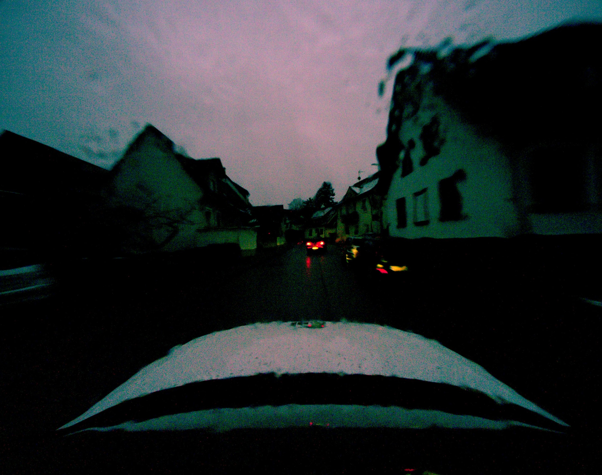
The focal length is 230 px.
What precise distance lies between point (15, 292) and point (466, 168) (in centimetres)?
1164

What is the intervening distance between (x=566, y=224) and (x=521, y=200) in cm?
143

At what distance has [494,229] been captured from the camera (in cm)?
656

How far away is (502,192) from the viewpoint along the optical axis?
20.6 ft

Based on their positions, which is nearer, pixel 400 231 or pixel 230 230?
pixel 400 231

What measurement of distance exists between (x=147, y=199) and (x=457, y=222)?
18.8 metres

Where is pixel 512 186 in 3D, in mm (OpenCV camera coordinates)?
(5763, -1365, 6266)

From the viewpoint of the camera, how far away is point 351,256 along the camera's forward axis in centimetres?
1200

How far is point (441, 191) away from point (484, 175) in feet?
7.32

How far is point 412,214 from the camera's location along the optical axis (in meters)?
11.8

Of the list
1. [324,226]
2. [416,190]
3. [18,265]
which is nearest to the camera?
[18,265]

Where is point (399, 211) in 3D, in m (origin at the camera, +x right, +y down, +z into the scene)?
(5.67, -1.45, 13.54)

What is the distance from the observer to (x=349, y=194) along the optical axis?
3601 centimetres

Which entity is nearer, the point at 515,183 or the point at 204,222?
the point at 515,183

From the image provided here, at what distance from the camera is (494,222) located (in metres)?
6.58

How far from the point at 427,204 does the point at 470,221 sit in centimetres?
278

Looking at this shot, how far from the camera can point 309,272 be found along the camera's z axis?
9737 mm

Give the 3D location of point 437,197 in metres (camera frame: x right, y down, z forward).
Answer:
(5.51, -1.61, 9.41)

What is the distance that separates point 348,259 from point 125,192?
1624 cm

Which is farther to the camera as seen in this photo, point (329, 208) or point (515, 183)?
point (329, 208)

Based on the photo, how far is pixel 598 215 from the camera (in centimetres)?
615

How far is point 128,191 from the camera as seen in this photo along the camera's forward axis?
16.2 m

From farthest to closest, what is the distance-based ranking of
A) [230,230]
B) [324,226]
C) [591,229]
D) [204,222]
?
1. [324,226]
2. [204,222]
3. [230,230]
4. [591,229]
